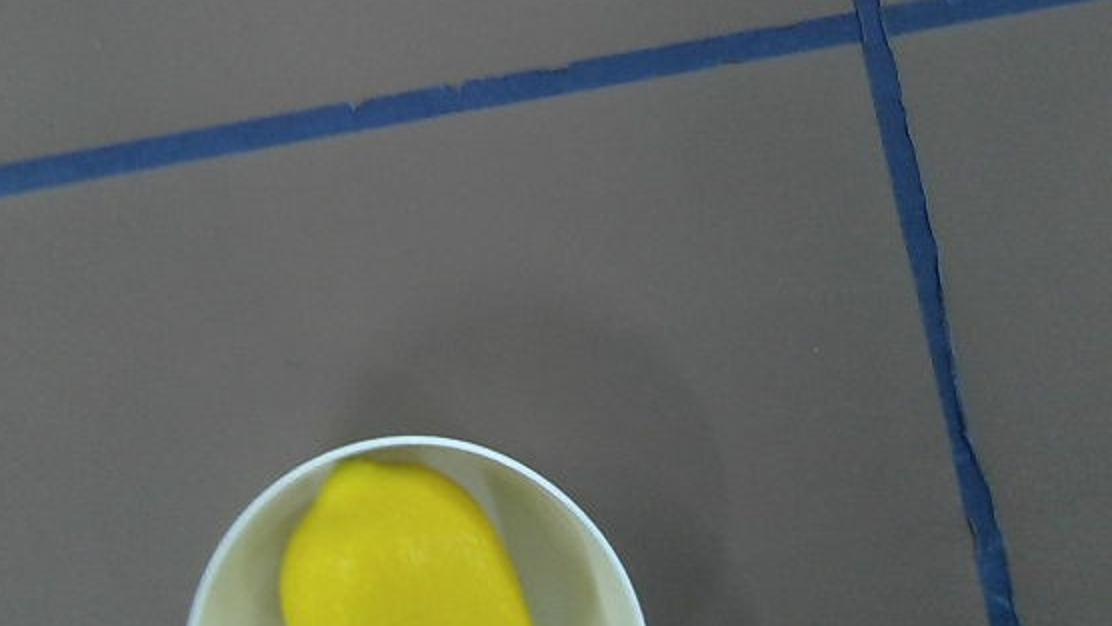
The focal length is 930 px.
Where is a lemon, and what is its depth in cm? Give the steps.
Pixel: (399, 573)
Edge pixels: (285, 560), (509, 560)
Size in the image = 509 - 285 = 224 px
Real size ≈ 5.9 cm
Distance = focal length * real size / size in the image = 930 * 5.9 / 224 = 24.5 cm
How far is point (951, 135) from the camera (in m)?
0.290
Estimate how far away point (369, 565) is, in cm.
23.6
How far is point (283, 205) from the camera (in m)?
0.288
